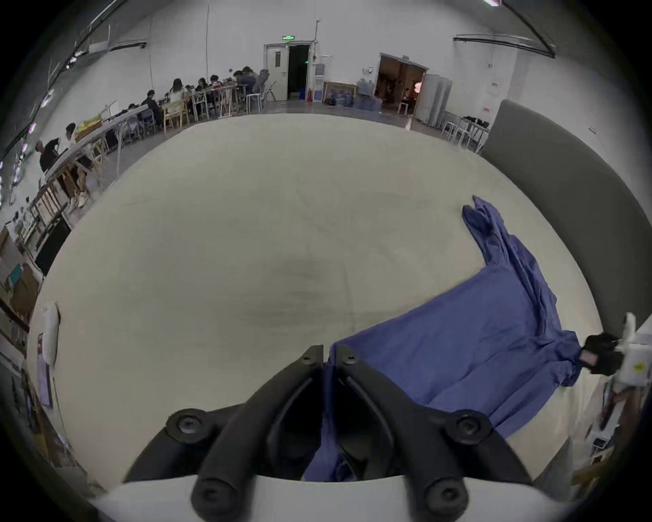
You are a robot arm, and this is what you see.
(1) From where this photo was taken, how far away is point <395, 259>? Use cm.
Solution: 26.3 cm.
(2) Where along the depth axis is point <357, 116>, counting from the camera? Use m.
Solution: 3.702 m.
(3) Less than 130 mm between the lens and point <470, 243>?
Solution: No.
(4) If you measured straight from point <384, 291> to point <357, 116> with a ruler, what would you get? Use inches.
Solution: 195.2 in.
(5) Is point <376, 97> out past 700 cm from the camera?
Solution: No.
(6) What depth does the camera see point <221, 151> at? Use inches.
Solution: 18.9 in.
